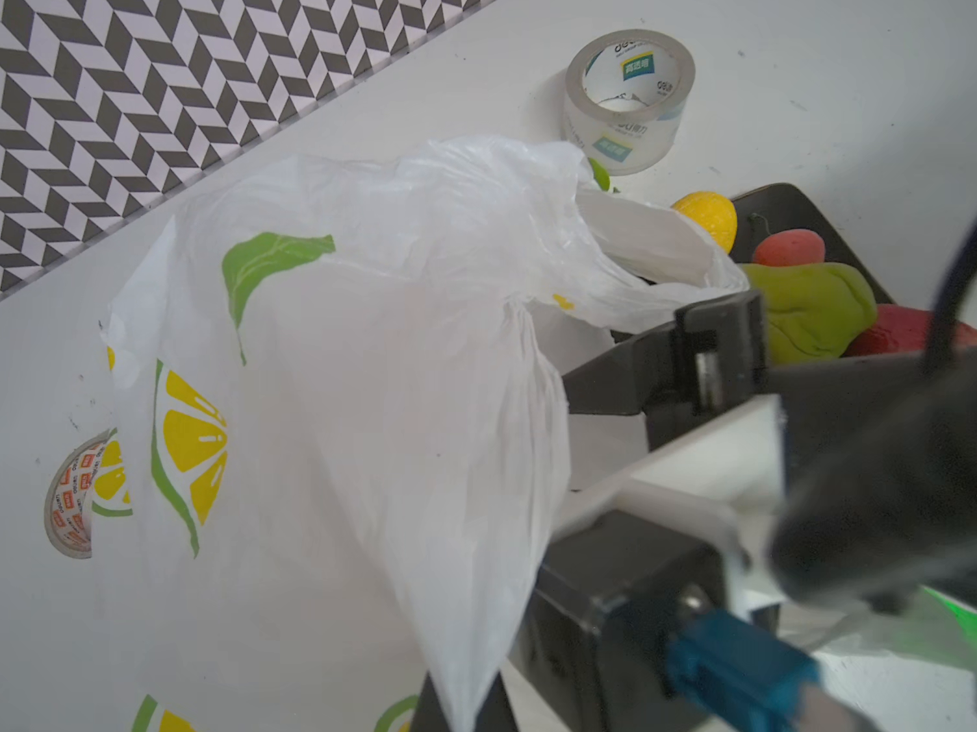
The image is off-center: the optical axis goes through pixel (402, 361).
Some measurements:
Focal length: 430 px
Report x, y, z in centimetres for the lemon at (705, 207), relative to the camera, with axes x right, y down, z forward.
18.0, -12.5, 30.6
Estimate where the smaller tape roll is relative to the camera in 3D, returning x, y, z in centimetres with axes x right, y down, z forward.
16.7, -27.8, 39.7
